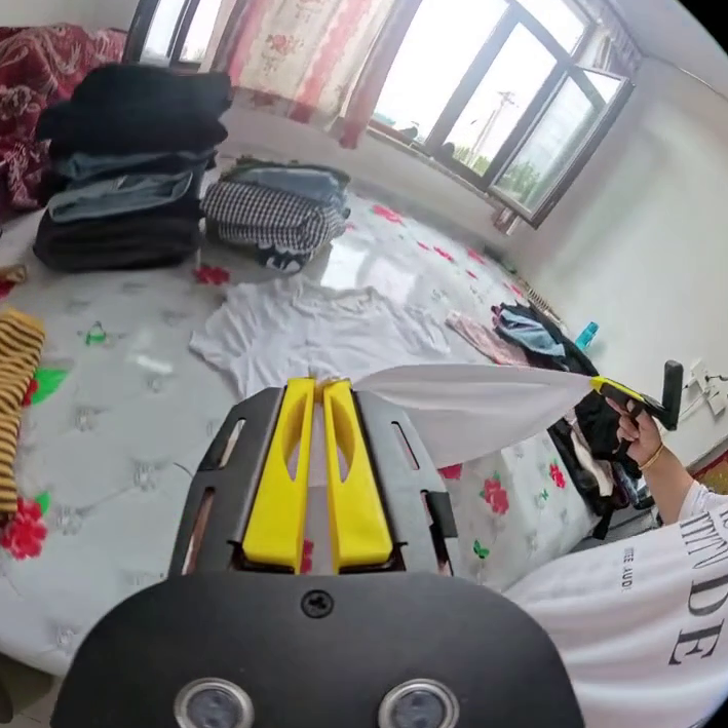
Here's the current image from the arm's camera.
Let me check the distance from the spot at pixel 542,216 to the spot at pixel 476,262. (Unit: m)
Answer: 0.601m
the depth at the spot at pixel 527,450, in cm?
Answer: 66.2cm
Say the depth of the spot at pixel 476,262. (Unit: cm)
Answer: 172.6cm
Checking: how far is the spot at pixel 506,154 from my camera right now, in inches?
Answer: 69.3in
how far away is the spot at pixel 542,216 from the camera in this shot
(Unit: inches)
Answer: 63.4in
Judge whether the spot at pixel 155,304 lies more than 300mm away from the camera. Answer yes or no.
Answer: yes
